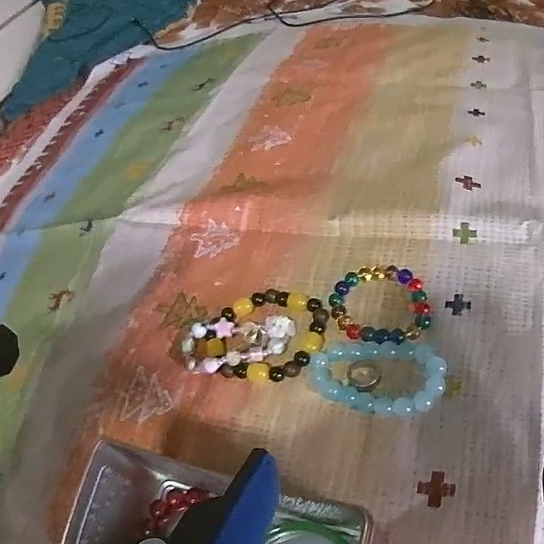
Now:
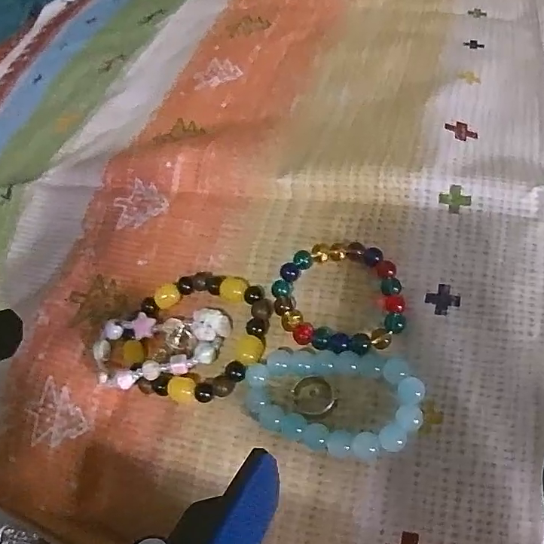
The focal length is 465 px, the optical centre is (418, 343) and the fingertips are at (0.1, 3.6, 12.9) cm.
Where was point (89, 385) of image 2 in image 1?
[176, 373]
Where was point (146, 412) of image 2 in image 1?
[226, 391]
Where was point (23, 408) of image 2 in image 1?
[115, 390]
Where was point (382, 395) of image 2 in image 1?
[414, 372]
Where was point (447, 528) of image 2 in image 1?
[466, 465]
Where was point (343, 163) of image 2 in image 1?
[379, 209]
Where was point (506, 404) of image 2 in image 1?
[508, 374]
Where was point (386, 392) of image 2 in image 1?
[418, 369]
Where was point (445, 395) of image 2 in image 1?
[461, 369]
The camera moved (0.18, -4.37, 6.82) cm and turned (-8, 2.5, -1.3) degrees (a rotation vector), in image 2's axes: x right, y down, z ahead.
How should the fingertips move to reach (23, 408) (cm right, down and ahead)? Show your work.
Match in image 1: (115, 390)
Lens distortion: too large to triangulate
Depth ~ 18.2 cm
Right of the camera ~ -21.4 cm
Down from the camera ~ 3.5 cm
From the fingertips = (right, down, depth) - fingertips = (-21.4, 3.5, 18.2) - (0.1, 3.6, 12.9) = (-21.5, -0.1, 5.3) cm
Between the fingers? no
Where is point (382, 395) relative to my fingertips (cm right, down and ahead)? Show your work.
Match in image 1: (414, 372)
Lens distortion: small
Corrected for the turn = (414, 372) rotated by (8, -2.5, 1.3) degrees = (394, 307)
Disparity in y = 307 - 395 = -88 px
Pixels from centre = 307 - 343 = -36 px
Depth = (focal length * move down - pixels from centre * move ahead) / disparity = (465 * (-4.37) - (-36) * 6.82) / (-88) = (-2032.05 - (-245.52)) / (-88) = -1786.53 / (-88) = 20.3 cm
Right of the camera = (x - centre x) * depth / focal length = (382 - 418) * 20.3 / 465 = -1.6 cm
Down from the camera = (y - centre y) * depth / focal length = (395 - 343) * 20.3 / 465 = 2.3 cm
From the fingertips = (right, down, depth) - fingertips = (-1.6, 2.3, 20.3) - (0.1, 3.6, 12.9) = (-1.7, -1.3, 7.4) cm
Between the fingers? no
